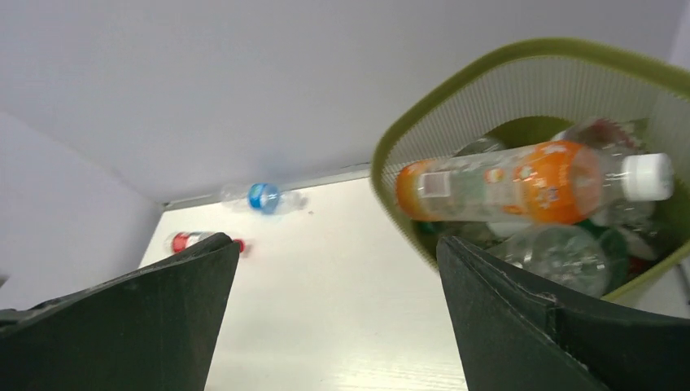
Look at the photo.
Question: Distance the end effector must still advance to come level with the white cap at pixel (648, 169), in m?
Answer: 0.072 m

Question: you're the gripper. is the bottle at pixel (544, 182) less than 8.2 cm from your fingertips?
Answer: no

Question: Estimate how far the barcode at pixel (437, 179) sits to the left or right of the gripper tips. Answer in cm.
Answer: 9.1 cm right

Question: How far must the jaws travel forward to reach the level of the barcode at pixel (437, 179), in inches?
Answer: 5.5 in

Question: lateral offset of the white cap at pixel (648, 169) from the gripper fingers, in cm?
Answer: 19.7 cm right

